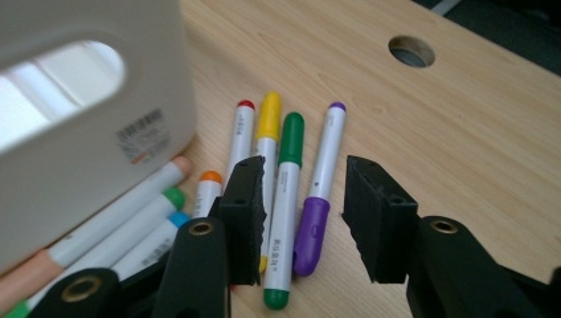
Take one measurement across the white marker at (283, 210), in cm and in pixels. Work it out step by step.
Physical size ≈ 1.3 cm
Edge pixels: (275, 210), (296, 212)
Size in pixels = √((296 − 275)² + (212 − 210)²) = 21 px
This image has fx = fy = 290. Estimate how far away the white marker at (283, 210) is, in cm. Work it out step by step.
Distance = focal length × physical size ÷ size in pixels = 290 × 1.3 ÷ 21 = 18.0 cm
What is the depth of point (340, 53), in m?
0.278
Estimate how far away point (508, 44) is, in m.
1.391
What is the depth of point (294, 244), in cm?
17.2
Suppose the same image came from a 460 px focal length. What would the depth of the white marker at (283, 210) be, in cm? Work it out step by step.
Distance = focal length × physical size ÷ size in pixels = 460 × 1.3 ÷ 21 = 28.5 cm
